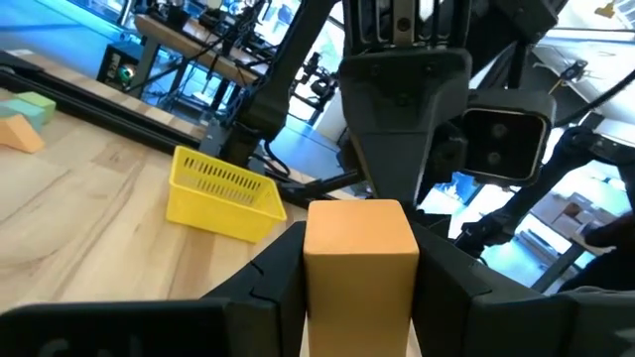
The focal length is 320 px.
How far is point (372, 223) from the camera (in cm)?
9.4
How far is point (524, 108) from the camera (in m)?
0.173
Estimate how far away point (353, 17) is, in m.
0.148
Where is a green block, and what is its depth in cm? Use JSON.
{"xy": [30, 97], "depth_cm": 40.5}
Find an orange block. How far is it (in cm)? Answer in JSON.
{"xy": [21, 138], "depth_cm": 35.8}
